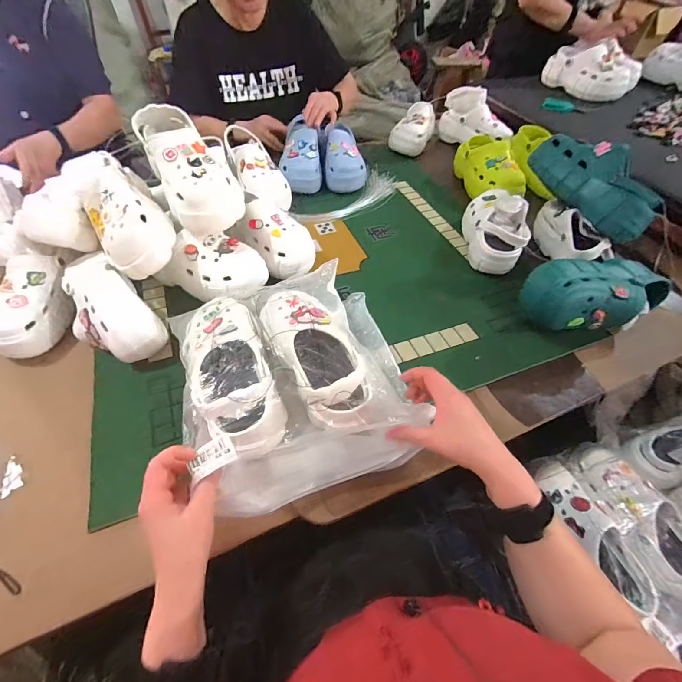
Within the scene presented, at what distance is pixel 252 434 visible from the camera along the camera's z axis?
407 mm

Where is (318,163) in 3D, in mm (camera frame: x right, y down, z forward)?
(-59, -458, 893)

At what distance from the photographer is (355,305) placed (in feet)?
2.098

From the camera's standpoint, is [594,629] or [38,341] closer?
[594,629]

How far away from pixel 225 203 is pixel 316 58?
0.855m

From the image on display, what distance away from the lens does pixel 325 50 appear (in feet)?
3.576

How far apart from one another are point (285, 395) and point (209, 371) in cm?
10.6

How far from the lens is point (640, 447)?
709mm

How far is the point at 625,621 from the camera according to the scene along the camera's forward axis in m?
0.325

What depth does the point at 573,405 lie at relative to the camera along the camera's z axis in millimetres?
551

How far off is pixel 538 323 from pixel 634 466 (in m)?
0.390

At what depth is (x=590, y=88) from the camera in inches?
45.83

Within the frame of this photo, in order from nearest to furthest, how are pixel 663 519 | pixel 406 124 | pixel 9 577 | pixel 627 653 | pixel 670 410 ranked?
1. pixel 627 653
2. pixel 9 577
3. pixel 663 519
4. pixel 670 410
5. pixel 406 124

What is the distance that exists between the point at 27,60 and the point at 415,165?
1.089m

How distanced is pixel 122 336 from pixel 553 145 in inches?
34.77

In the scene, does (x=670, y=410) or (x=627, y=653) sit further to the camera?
(x=670, y=410)

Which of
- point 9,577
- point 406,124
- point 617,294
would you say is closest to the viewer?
point 9,577

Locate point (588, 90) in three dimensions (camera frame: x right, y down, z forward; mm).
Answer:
(837, -845, 1171)

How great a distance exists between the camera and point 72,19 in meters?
0.941

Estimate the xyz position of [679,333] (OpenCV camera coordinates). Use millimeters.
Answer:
(772, -16, 790)

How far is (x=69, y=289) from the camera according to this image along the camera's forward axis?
56.8 cm

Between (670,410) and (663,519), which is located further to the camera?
(670,410)

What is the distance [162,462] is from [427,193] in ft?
3.275
